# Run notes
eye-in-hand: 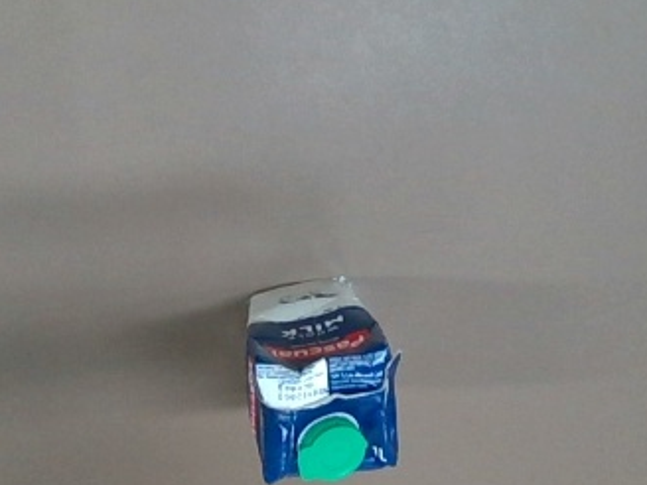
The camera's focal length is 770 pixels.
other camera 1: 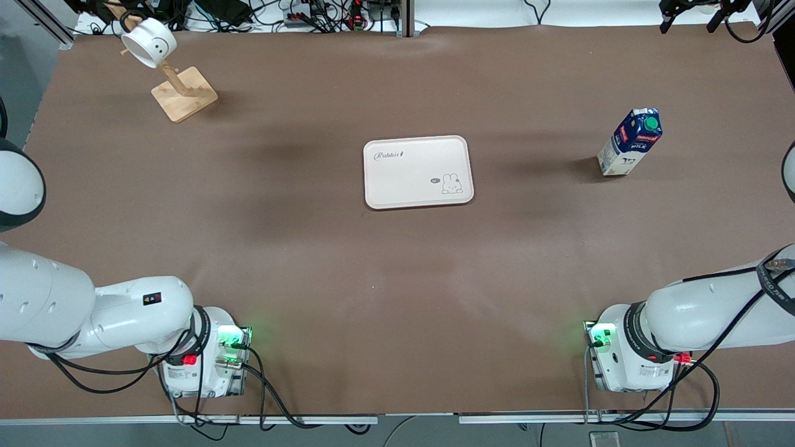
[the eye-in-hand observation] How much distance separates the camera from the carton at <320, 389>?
Approximately 358 mm
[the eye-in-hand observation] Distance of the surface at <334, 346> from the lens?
Approximately 398 mm
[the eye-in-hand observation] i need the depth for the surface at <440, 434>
Approximately 584 mm
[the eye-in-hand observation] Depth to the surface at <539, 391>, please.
Approximately 583 mm
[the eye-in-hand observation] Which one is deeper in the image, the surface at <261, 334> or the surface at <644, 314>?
The surface at <644, 314>
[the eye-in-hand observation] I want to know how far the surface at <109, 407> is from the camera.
Approximately 561 mm
